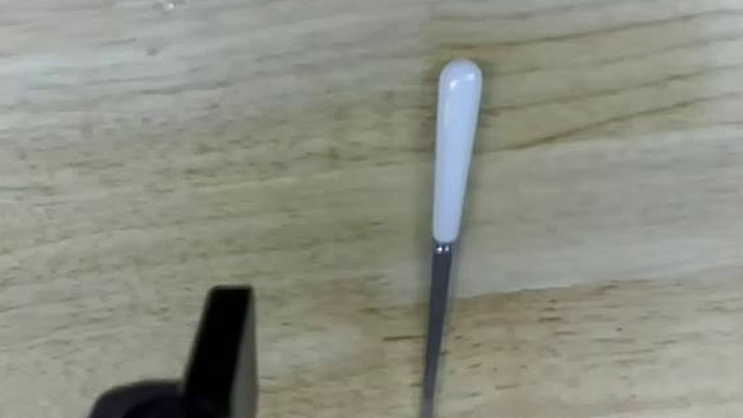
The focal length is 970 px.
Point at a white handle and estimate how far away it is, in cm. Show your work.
Pixel: (460, 77)
Opposite edges: (447, 242), (462, 60)
Apparent size = √((462 - 447)² + (242 - 60)²) = 183 px
Actual size ≈ 6.1 cm
Distance from the camera = focal length × actual size / apparent size = 970 × 6.1 / 183 = 32.3 cm
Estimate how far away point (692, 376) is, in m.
0.344
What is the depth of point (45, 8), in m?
0.310
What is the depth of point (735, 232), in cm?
32.9
